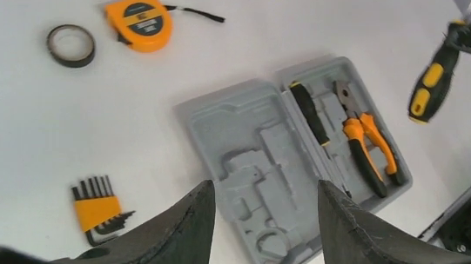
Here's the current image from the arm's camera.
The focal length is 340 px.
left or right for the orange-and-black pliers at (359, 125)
Right
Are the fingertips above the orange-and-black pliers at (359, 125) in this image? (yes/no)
No
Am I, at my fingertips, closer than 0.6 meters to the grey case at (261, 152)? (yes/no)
Yes
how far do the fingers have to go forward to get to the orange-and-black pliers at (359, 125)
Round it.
0.22 meters
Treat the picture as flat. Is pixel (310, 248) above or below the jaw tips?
Below
